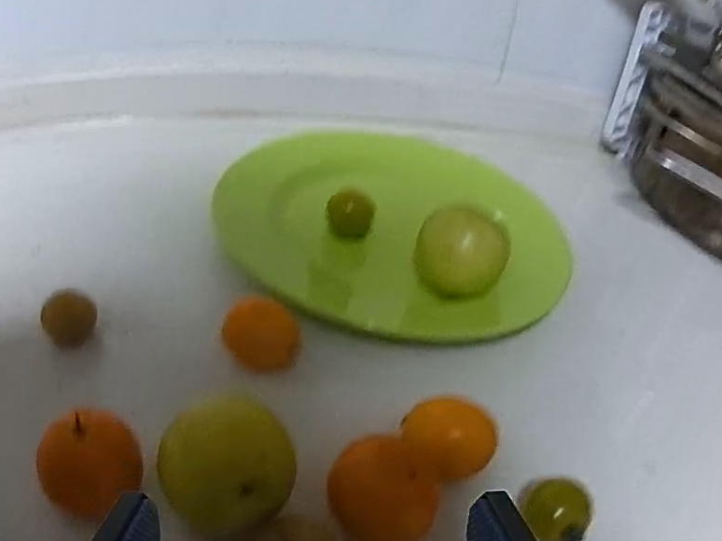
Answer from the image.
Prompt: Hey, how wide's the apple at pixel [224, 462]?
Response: Around 4.5 cm

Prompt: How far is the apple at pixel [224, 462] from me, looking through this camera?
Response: Around 17.7 cm

